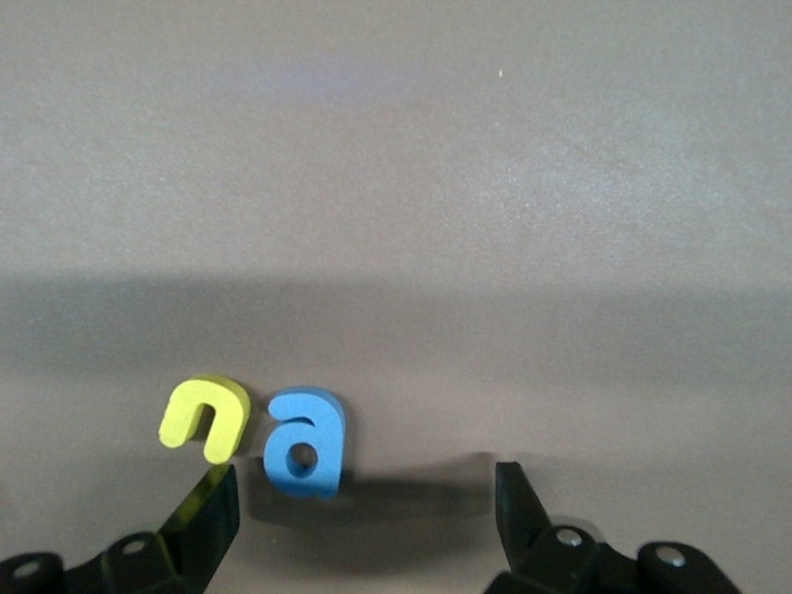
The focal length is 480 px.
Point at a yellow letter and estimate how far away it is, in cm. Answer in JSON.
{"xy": [218, 392], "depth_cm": 14.4}
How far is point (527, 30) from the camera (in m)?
0.144
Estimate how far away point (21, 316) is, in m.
0.150
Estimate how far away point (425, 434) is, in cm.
15.5
